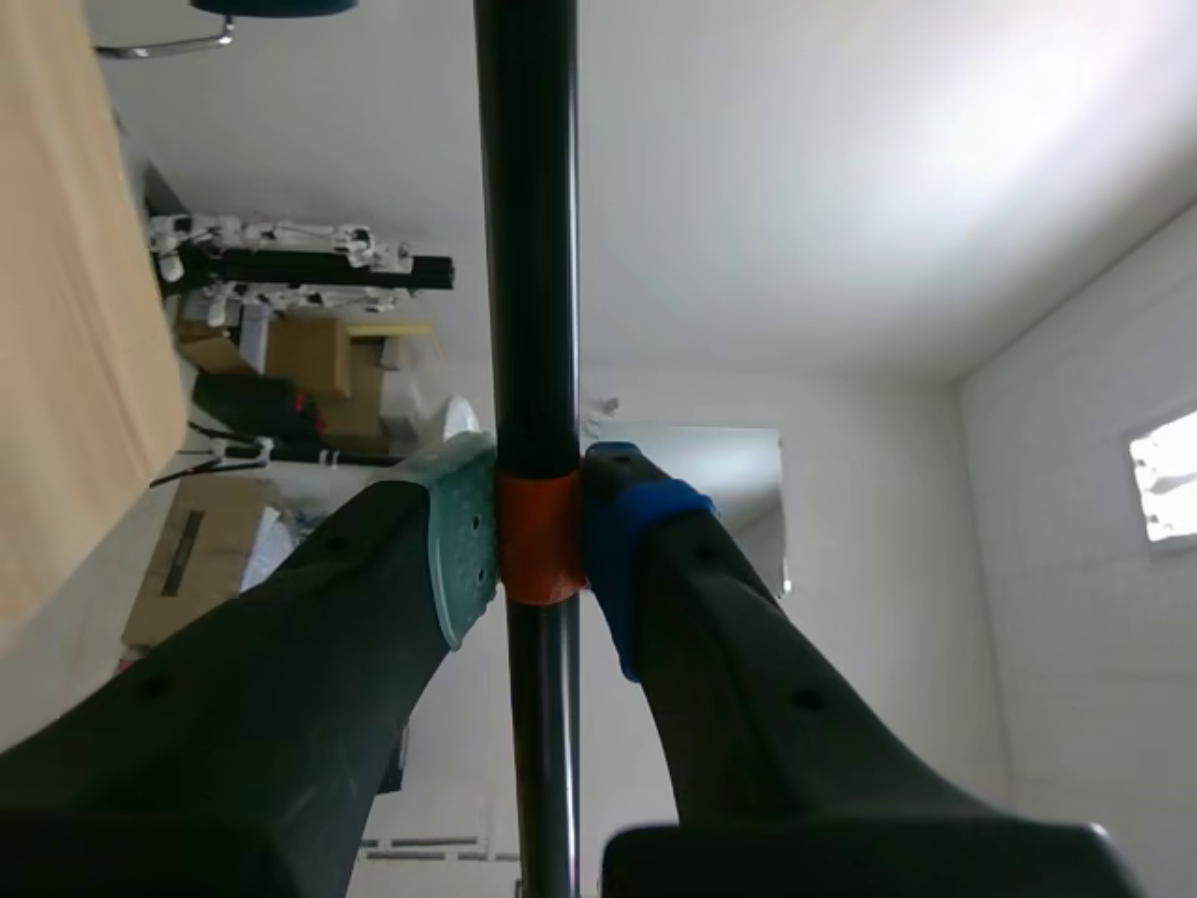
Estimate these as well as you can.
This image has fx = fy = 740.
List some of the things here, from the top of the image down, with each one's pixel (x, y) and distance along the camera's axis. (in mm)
- cardboard box: [212, 350]; 2057 mm
- cardboard box: [313, 354]; 2308 mm
- cardboard box: [354, 423]; 2477 mm
- cardboard box: [217, 528]; 1992 mm

